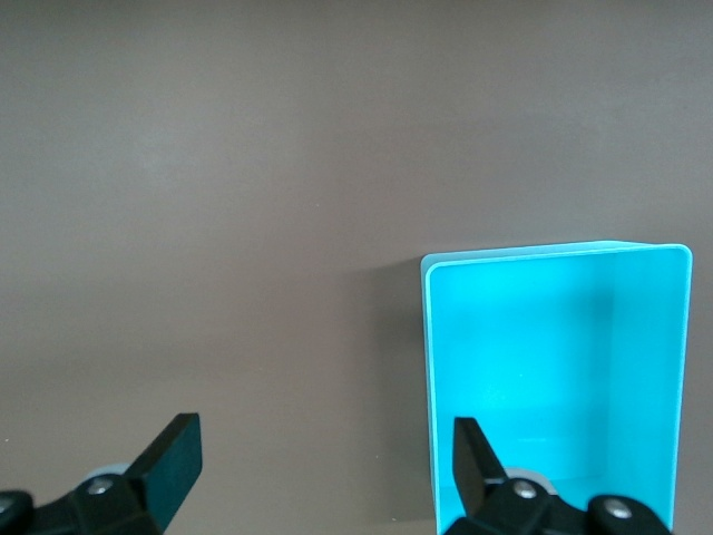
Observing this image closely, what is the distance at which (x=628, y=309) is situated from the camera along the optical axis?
477mm

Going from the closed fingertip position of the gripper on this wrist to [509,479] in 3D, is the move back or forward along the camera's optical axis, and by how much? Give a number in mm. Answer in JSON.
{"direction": "back", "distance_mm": 49}

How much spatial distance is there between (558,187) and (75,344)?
589mm

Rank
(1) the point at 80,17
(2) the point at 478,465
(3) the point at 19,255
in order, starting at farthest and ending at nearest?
(3) the point at 19,255 > (1) the point at 80,17 > (2) the point at 478,465

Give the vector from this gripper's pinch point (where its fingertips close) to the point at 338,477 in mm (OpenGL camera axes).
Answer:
(-16, -204, -379)

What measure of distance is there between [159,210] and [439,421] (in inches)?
16.20

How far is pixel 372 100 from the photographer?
45.8cm

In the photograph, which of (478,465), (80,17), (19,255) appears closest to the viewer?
(478,465)

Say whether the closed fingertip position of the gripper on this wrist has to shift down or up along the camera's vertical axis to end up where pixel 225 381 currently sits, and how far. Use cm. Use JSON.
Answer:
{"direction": "down", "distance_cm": 7.6}

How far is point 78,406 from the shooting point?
525mm

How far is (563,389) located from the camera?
1.704ft

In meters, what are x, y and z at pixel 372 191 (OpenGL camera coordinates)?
(0.015, 0.086, -0.476)

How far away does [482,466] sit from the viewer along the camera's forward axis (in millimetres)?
116

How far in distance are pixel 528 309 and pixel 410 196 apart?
19.1cm

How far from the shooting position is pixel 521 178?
47.3 centimetres

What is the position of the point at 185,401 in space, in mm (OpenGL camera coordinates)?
(-212, -162, -523)

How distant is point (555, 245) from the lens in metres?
0.478

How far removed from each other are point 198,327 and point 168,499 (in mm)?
404

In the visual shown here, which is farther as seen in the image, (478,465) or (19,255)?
(19,255)

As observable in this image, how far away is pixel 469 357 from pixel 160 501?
436 millimetres

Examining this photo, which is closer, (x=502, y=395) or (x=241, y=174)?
(x=241, y=174)

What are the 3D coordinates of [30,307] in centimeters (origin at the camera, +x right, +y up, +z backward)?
(-38.6, -4.4, -50.1)

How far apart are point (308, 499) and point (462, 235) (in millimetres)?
385

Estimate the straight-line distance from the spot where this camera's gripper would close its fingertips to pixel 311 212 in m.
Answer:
0.342

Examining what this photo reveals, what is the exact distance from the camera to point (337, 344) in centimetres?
50.9

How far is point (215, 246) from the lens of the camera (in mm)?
488

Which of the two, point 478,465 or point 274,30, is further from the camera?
point 274,30
